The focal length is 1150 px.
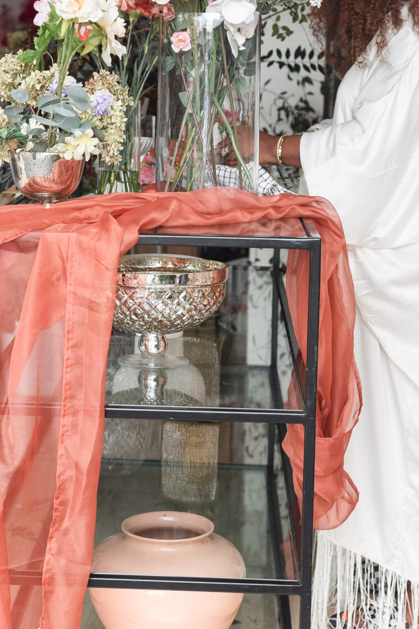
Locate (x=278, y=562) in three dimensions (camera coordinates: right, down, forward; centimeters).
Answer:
(11, 41, 201)

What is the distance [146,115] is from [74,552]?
762 millimetres

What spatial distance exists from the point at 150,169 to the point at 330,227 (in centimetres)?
35

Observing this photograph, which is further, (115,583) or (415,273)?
(415,273)

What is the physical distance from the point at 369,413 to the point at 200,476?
15.9 inches

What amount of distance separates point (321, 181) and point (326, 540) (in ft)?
2.42

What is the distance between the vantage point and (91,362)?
171cm

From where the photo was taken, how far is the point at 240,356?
89.0 inches

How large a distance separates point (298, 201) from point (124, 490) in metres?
0.65

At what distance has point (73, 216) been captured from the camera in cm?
173

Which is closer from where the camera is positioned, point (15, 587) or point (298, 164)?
point (15, 587)

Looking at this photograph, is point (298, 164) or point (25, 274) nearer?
point (25, 274)

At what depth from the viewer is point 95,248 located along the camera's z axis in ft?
5.51

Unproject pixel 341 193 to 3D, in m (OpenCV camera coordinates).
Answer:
(0.26, -0.24, 2.26)

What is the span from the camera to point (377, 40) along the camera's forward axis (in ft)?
7.35

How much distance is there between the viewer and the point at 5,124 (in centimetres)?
180

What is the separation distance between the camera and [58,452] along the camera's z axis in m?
1.74

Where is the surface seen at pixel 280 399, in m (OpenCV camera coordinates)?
(0.14, 0.16, 2.25)

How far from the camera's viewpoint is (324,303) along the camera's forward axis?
189cm

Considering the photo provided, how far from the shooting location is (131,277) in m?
1.81

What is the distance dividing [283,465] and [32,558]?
0.69 meters
